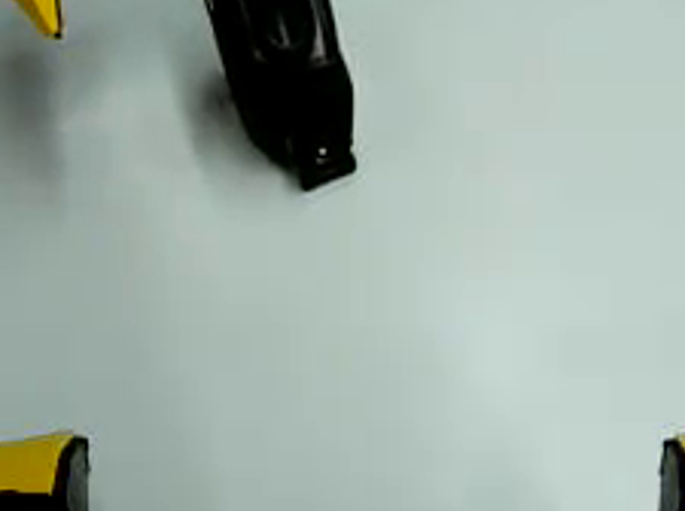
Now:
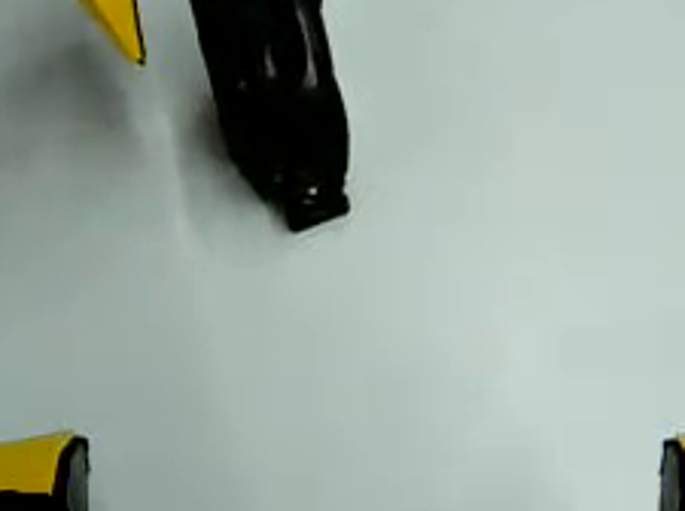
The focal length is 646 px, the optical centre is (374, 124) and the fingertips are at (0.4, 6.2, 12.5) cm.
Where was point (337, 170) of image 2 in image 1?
[344, 133]
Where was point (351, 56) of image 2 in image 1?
[347, 34]
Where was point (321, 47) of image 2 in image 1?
[327, 19]
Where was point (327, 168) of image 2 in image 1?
[335, 133]
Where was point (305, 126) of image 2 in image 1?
[314, 96]
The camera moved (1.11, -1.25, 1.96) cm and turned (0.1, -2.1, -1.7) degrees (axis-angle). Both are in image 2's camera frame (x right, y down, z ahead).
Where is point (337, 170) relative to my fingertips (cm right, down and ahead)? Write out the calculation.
Match in image 1: (344, 133)
Lens distortion: small
Without the rotation = (344, 133) rotated by (-0.1, 2.1, 1.7) degrees = (367, 134)
Disparity in y = 134 - 170 = -36 px
Pixels from centre = 134 - 124 = 10 px
Depth = (focal length * move down - pixels from centre * move ahead) / disparity = (646 * (-1.25) - 10 * 1.96) / (-36) = (-807.5 - 19.6) / (-36) = -827.1 / (-36) = 23.0 cm
Right of the camera = (x - centre x) * depth / focal length = (337 - 374) * 23.0 / 646 = -1.3 cm
Down from the camera = (y - centre y) * depth / focal length = (170 - 124) * 23.0 / 646 = 1.6 cm
Offset = (right, down, depth) - fingertips = (-1.3, 1.6, 23.0) - (0.4, 6.2, 12.5) = (-1.7, -4.6, 10.5) cm
Between the fingers? no
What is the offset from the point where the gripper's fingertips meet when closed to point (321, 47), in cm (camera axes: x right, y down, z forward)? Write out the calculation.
Match in image 1: (327, 19)
Lens distortion: small
Without the rotation = (327, 19) rotated by (-0.1, 2.1, 1.7) degrees = (354, 19)
Disparity in x = 354 - 321 = 33 px
Pixels from centre = 354 - 374 = -20 px
Depth = (focal length * move right - pixels from centre * move ahead) / disparity = (646 * 1.11 - (-20) * 1.96) / 33 = (717.06 - (-39.2)) / 33 = 756.26 / 33 = 22.9 cm
Right of the camera = (x - centre x) * depth / focal length = (321 - 374) * 22.9 / 646 = -1.9 cm
Down from the camera = (y - centre y) * depth / focal length = (47 - 124) * 22.9 / 646 = -2.7 cm
Offset = (right, down, depth) - fingertips = (-1.9, -2.7, 22.9) - (0.4, 6.2, 12.5) = (-2.3, -8.9, 10.4) cm
Between the fingers? no
